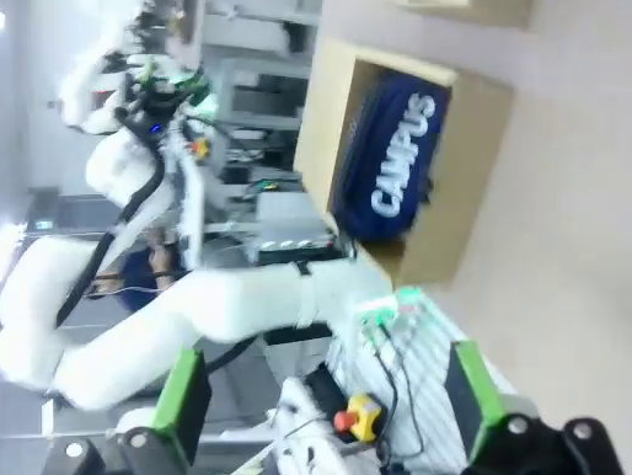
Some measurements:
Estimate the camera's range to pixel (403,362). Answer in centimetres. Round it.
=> about 80 cm
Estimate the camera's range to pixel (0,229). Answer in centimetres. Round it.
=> about 359 cm
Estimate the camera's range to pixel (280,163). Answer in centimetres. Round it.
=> about 236 cm
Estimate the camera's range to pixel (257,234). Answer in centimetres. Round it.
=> about 240 cm
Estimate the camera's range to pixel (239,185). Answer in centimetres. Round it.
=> about 238 cm
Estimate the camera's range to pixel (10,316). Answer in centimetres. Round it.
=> about 61 cm
